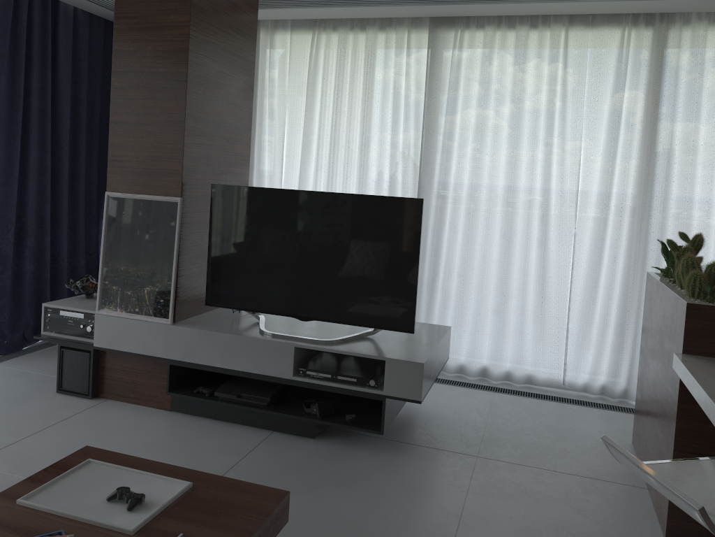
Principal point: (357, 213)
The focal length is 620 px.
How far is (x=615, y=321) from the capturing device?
418 centimetres

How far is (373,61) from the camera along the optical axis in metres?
4.60

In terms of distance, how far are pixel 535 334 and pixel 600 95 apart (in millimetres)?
1687

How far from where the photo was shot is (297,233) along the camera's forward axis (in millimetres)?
3375

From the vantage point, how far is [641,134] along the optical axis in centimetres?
410

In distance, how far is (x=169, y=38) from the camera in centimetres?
341

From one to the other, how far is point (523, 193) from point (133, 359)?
9.03ft

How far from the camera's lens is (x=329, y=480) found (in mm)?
2790

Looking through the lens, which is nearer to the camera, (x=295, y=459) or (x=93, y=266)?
(x=295, y=459)

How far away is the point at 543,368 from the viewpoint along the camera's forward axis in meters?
4.28

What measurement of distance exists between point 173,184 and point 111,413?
130 centimetres

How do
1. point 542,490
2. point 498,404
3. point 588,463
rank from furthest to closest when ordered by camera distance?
1. point 498,404
2. point 588,463
3. point 542,490

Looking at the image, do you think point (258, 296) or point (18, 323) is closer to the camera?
point (258, 296)

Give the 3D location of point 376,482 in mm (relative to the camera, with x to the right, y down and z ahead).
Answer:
(84, 1221, 2799)

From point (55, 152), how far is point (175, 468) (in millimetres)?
3373

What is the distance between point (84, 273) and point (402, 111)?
113 inches

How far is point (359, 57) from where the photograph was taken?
15.4 feet

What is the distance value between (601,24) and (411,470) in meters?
3.08

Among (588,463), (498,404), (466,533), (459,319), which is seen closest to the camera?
(466,533)

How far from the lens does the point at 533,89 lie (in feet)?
14.0

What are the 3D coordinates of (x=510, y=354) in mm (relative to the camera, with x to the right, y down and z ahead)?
(1083, 998, 4380)

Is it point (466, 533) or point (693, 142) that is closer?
point (466, 533)

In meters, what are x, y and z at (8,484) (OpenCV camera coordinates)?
(-1.46, 1.13, 2.58)
